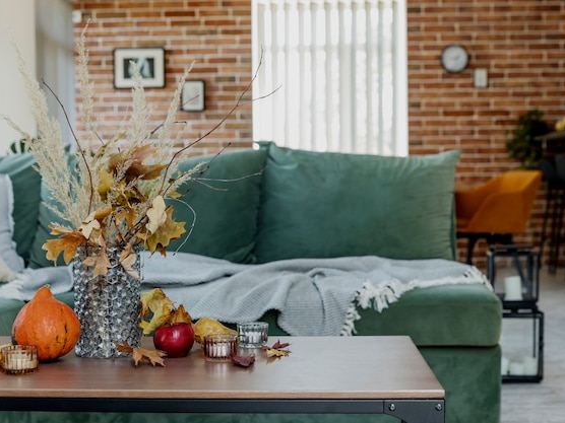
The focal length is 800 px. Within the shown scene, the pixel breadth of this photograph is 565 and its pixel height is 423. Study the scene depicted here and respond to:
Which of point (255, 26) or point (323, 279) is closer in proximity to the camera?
point (323, 279)

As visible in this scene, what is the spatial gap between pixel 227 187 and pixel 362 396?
1.79 metres

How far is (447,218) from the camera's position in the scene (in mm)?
2981

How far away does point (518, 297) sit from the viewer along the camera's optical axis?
10.2 feet

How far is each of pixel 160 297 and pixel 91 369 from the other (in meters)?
0.29

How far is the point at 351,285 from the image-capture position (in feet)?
7.92

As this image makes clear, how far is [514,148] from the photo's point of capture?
7116 millimetres

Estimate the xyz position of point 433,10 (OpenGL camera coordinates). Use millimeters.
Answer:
(1351, 1801, -7118)

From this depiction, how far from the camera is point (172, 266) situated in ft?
8.71

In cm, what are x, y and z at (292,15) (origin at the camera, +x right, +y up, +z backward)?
(9, 180, -730)

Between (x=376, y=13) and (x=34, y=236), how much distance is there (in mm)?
5014

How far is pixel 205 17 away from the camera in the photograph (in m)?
7.15

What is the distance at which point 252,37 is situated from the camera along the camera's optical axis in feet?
23.8

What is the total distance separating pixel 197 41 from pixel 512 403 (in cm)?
515

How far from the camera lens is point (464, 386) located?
224 cm

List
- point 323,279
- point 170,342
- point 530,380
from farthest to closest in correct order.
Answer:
point 530,380, point 323,279, point 170,342

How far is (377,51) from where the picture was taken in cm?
730

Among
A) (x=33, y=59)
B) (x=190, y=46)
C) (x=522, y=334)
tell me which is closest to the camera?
(x=522, y=334)

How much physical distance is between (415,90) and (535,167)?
1.27 metres

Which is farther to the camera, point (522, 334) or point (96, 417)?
point (522, 334)

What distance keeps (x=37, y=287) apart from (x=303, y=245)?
947 mm

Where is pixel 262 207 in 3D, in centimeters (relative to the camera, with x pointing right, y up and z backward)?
(-8, 2, -302)

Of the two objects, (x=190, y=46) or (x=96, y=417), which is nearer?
(x=96, y=417)
